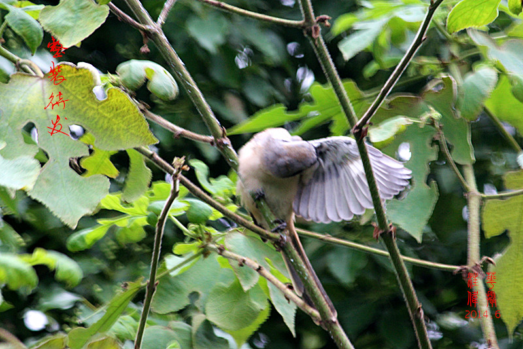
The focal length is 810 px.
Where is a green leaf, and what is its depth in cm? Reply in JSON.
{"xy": [308, 112], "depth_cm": 46.6}
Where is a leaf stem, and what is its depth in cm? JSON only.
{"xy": [374, 251], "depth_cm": 42.0}
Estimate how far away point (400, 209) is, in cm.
40.3
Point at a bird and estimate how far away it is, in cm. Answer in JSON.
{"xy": [311, 183], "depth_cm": 56.1}
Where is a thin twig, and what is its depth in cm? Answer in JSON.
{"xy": [476, 256], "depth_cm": 40.9}
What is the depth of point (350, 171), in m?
0.536
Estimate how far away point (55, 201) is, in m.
0.290
